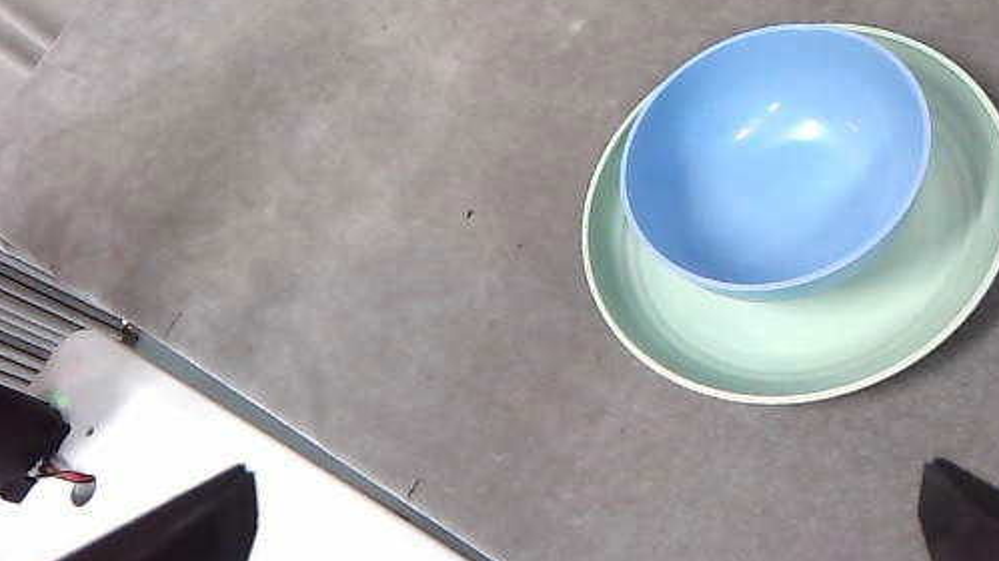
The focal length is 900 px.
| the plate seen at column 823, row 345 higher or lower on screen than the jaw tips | Higher |
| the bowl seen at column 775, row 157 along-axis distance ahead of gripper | 34cm |
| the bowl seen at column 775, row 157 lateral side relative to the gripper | Right |
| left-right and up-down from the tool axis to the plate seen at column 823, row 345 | Right: 11cm / down: 11cm |
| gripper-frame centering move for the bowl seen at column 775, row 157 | Right: 9cm / down: 4cm |
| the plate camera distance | 41cm |
